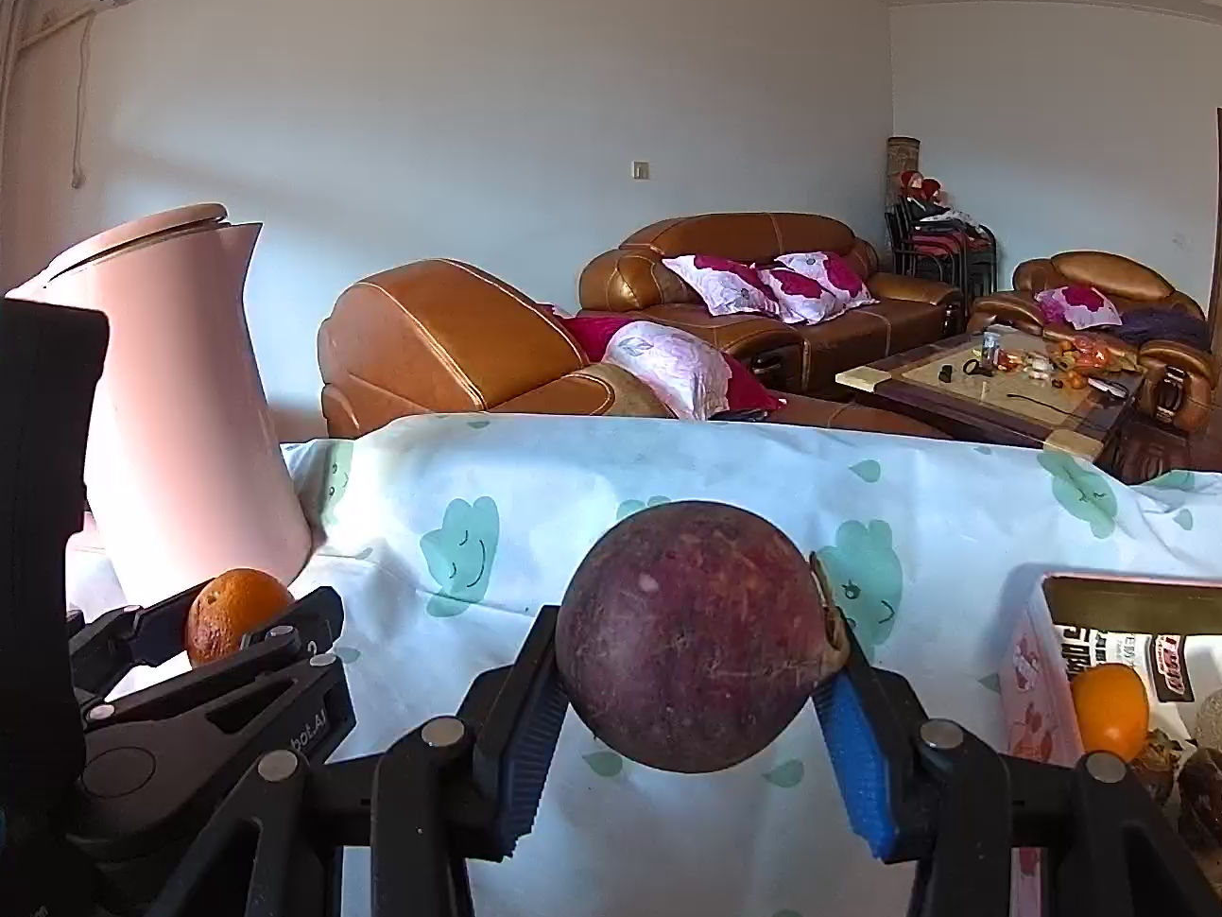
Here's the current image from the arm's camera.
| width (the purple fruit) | 1.8 inches |
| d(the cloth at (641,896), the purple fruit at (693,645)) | 4.4 inches |
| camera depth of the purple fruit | 3.4 inches |
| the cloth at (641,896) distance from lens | 5.4 inches |
